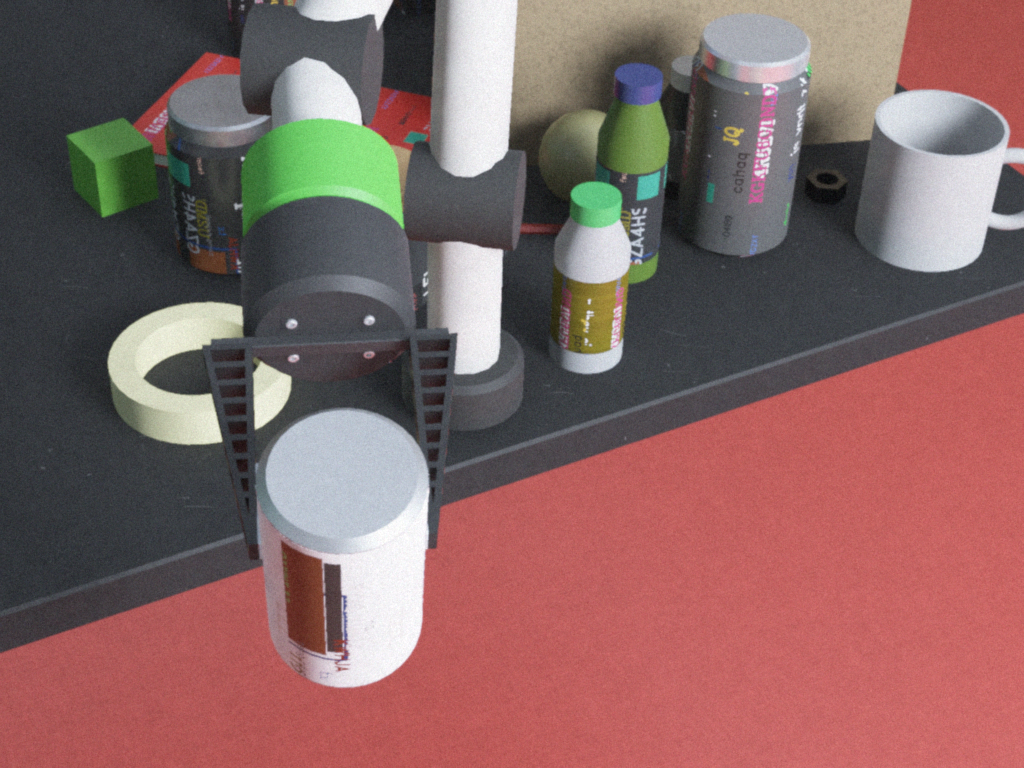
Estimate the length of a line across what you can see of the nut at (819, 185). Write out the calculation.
Real span ≈ 2.9 cm
Edges: (805, 184), (846, 188)
Apparent span = sqrt((846 - 805)^2 + (188 - 184)^2) = 41 px
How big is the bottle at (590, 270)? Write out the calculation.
Real span ≈ 12.2 cm
Edges: (584, 372), (597, 182)
Apparent span = sqrt((597 - 584)^2 + (372 - 182)^2) = 190 px
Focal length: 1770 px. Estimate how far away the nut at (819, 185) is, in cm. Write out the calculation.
Depth = focal length * real span / apparent span = 1770 * 2.9 / 41 = 125.2 cm
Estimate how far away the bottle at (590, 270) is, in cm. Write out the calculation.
Depth = focal length * real span / apparent span = 1770 * 12.2 / 190 = 113.7 cm
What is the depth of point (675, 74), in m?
1.210
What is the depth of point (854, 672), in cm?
187.1
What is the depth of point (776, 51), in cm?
112.4
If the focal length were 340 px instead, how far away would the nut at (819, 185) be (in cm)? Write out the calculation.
Depth = focal length * real span / apparent span = 340 * 2.9 / 41 = 24.0 cm
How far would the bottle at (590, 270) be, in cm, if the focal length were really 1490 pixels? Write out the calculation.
Depth = focal length * real span / apparent span = 1490 * 12.2 / 190 = 95.7 cm
